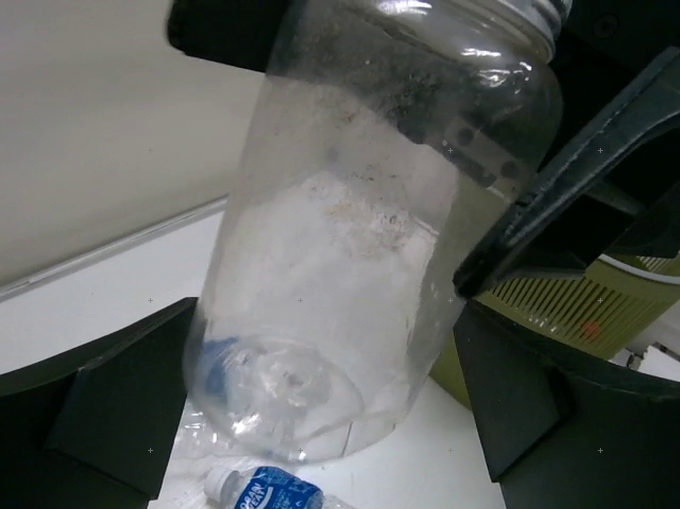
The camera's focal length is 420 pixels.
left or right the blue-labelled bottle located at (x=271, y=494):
Left
